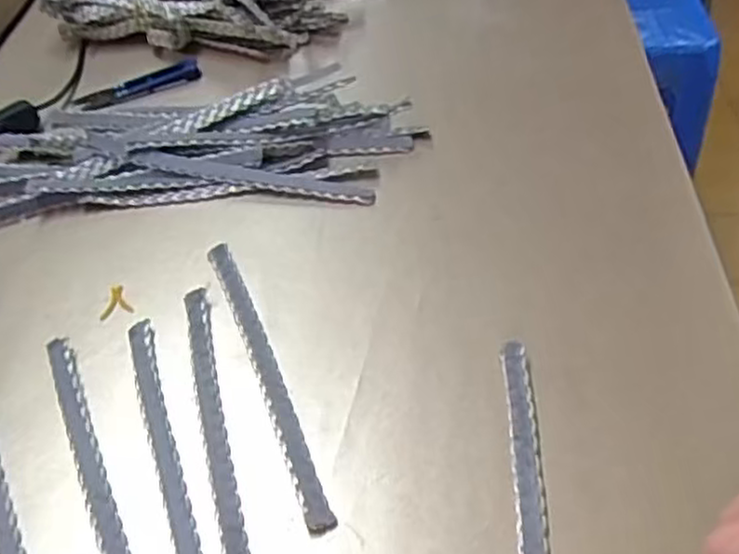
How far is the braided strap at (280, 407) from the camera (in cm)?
38.1
